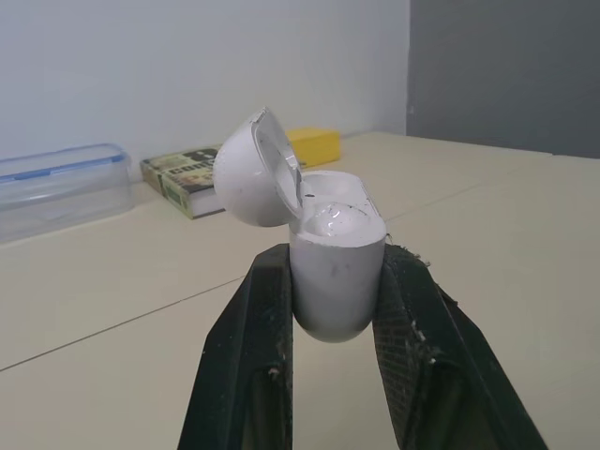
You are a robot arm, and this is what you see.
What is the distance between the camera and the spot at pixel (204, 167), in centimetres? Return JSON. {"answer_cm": 52.1}
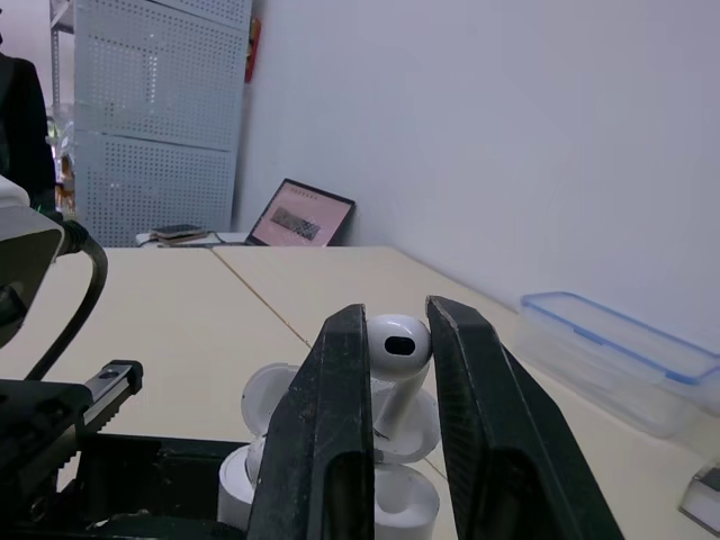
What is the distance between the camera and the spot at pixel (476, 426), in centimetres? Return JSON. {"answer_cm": 6.3}
